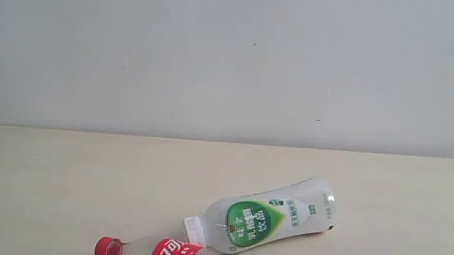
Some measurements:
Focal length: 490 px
<question>The green label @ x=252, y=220 or the red cap @ x=109, y=246, which is larger in reality?
Options: the green label | the red cap</question>
<answer>the green label</answer>
<question>With the red cap @ x=109, y=246 as the reference, is the green label to its left or right in the image?
Options: left | right</question>
<answer>right</answer>
